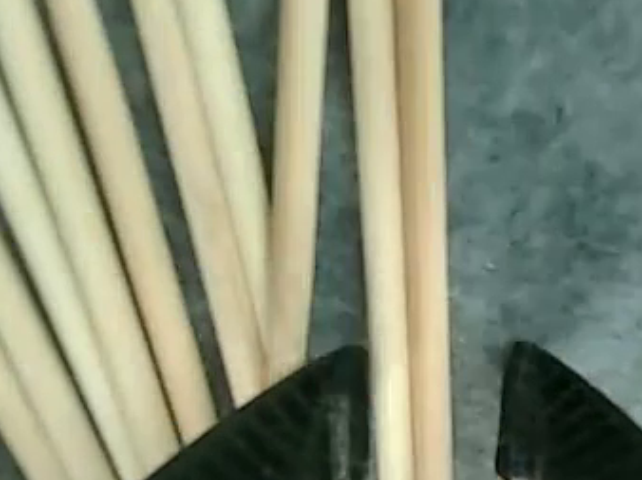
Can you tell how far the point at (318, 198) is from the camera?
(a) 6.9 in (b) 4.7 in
b
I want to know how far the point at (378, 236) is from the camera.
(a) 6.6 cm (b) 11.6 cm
b
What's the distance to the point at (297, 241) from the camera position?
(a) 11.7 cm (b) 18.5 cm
a
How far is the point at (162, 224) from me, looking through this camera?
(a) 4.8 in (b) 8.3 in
a
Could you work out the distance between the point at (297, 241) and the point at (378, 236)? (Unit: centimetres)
1.1 cm
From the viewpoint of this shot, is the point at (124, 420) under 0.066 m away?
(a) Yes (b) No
b
